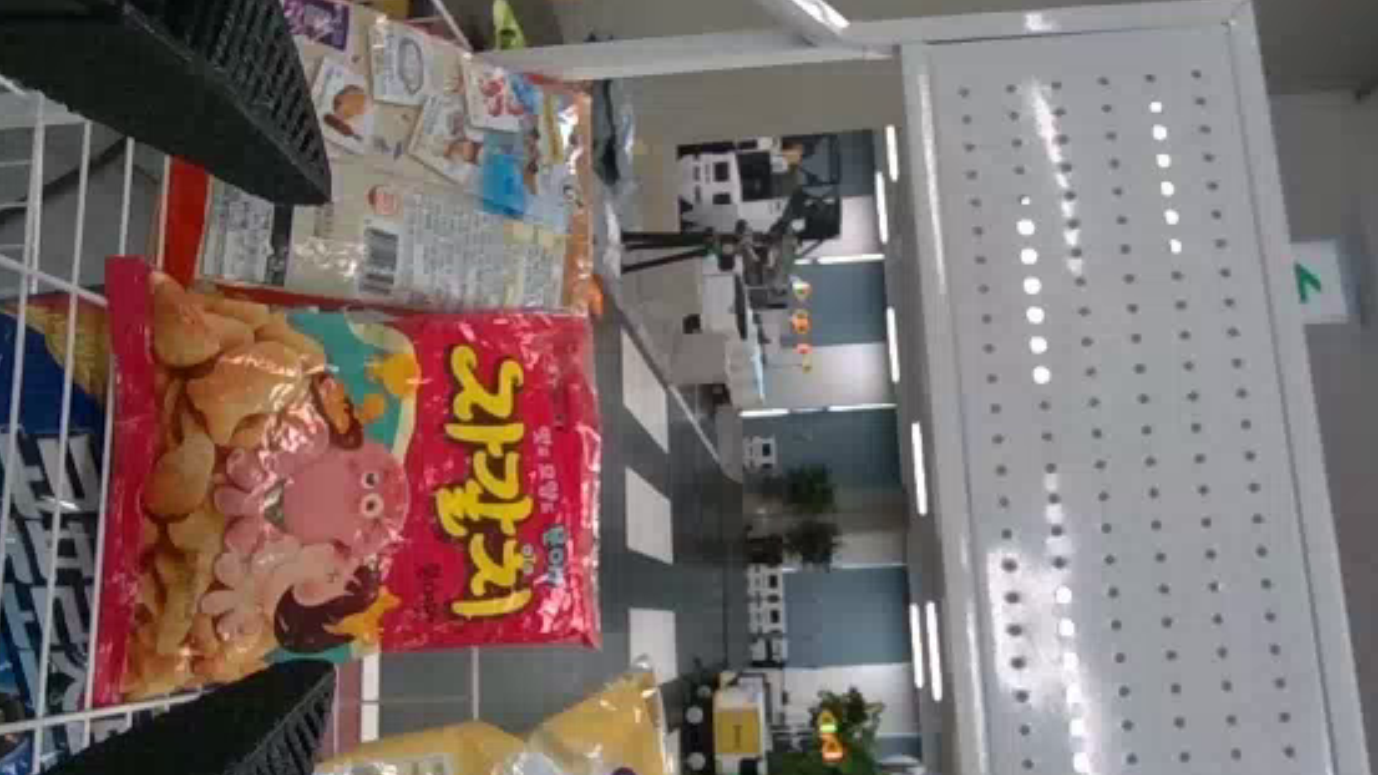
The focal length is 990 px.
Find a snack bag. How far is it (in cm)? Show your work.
Pixel: (340, 484)
Edge pixels: (114, 480), (597, 495)
Apparent span = sqrt((597 - 114)^2 + (495 - 480)^2) = 483 px
Real span: about 21.8 cm
Depth = focal length * real span / apparent span = 990 * 21.8 / 483 = 44.7 cm
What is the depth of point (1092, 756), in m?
0.466
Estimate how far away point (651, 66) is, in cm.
55.5
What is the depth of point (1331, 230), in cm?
256.4
